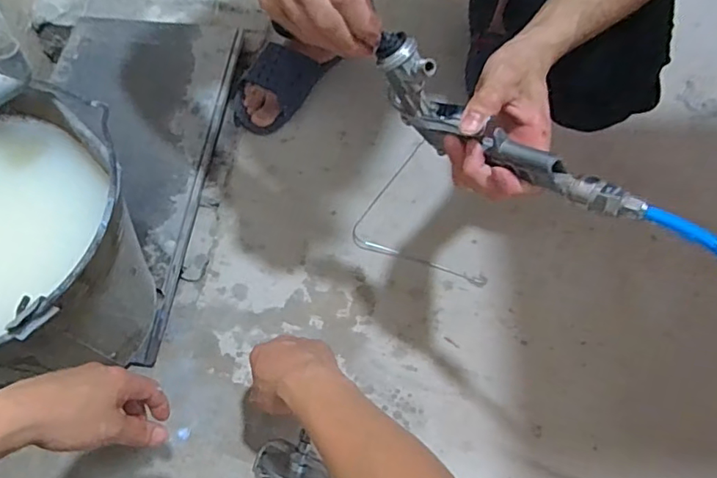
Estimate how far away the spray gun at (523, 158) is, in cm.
41.9
